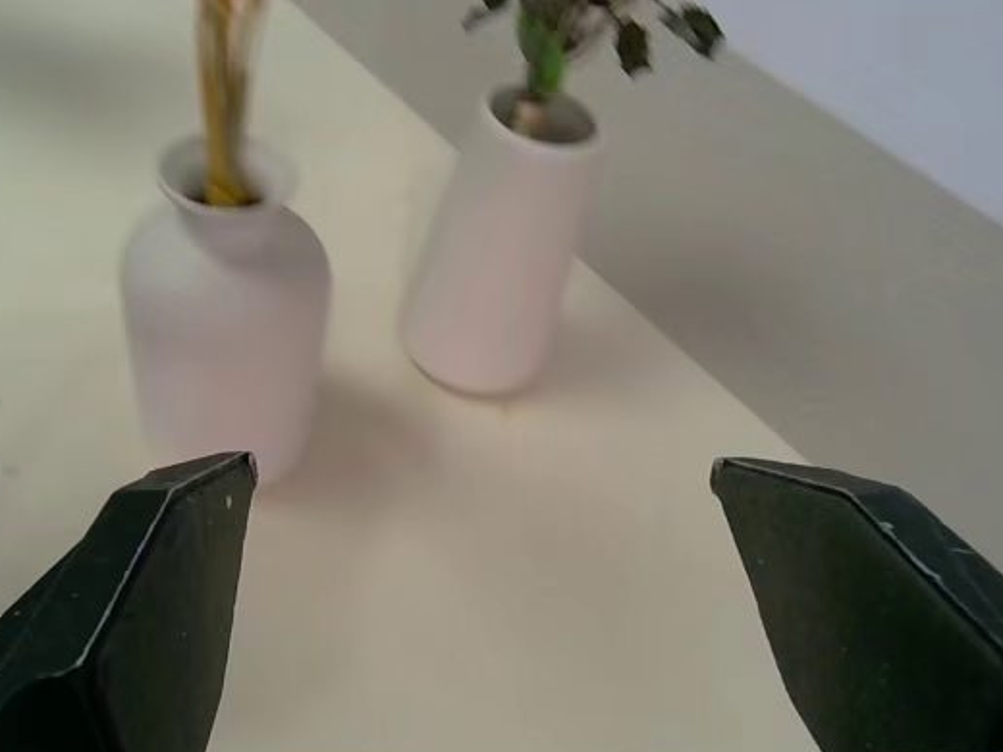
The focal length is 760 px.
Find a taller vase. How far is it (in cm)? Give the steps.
Position in the image: (226, 286)
Opposite edges: (121, 293), (325, 324)
Size in the image = √((325 − 121)² + (324 − 293)²) = 206 px
Physical size ≈ 7.3 cm
Distance from the camera = focal length × physical size / size in the image = 760 × 7.3 / 206 = 26.9 cm
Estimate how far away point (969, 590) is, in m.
0.064
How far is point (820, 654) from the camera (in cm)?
8.0
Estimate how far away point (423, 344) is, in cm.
41.2
